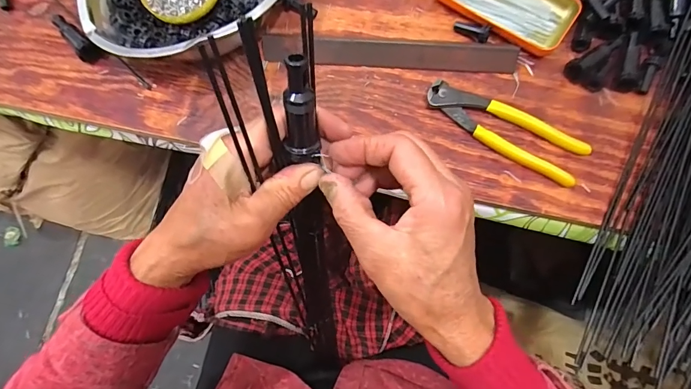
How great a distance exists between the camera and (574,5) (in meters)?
0.422

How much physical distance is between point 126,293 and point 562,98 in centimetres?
43.3

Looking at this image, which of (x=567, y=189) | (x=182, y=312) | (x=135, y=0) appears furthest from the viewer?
(x=135, y=0)

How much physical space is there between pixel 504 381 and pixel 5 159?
3.135ft

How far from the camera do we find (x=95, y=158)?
884mm

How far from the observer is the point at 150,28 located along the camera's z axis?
1.395 ft

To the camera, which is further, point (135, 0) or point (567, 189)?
point (135, 0)

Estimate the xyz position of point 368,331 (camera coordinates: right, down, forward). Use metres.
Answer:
(0.029, 0.169, 0.482)

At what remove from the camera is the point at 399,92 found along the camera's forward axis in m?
0.413

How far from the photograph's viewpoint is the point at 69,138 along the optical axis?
2.611 feet

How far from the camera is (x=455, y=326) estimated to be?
22.4 centimetres

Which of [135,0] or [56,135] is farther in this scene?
[56,135]

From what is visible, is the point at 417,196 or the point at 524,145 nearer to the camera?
the point at 417,196

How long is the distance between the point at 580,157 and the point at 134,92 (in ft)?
1.545

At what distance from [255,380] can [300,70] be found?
0.361 meters

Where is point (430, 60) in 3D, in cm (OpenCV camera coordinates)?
(9.2, -14.3, 41.9)

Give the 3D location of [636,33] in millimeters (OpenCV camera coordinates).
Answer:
(309, -171, 414)

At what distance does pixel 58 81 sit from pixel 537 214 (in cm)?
52.8

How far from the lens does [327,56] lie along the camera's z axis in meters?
0.421

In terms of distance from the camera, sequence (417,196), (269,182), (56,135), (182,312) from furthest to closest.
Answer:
(56,135), (182,312), (269,182), (417,196)

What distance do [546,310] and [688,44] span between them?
0.445m

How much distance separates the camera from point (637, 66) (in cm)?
40.3

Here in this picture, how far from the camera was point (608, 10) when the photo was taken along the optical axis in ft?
1.353
